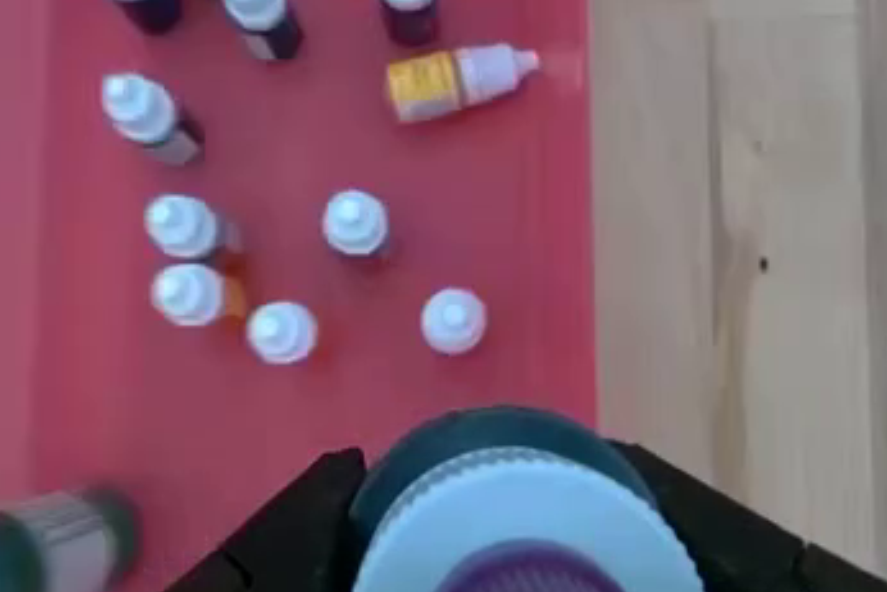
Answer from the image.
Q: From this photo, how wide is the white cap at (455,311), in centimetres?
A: I'd estimate 1.7 centimetres.
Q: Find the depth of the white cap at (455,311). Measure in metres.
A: Around 0.218 metres.
